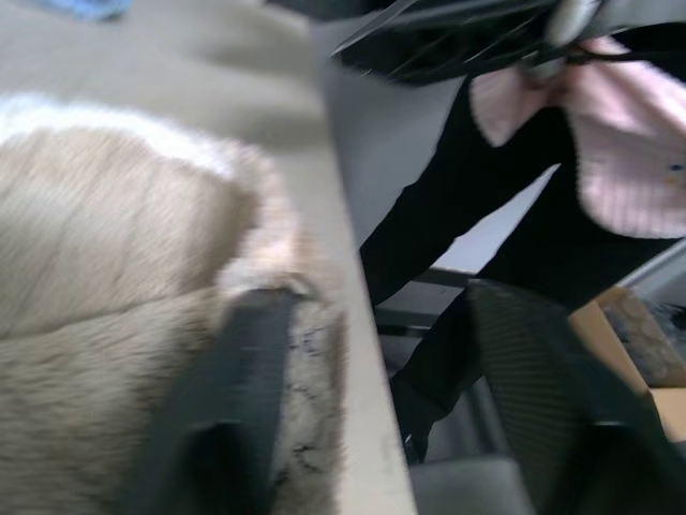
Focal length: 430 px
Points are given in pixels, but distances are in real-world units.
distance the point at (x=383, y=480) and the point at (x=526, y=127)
46.4cm
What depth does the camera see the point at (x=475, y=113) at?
47.8cm
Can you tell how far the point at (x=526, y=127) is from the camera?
48.4cm
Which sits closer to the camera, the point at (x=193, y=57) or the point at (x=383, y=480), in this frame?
The point at (x=383, y=480)
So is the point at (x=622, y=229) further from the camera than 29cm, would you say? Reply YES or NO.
YES
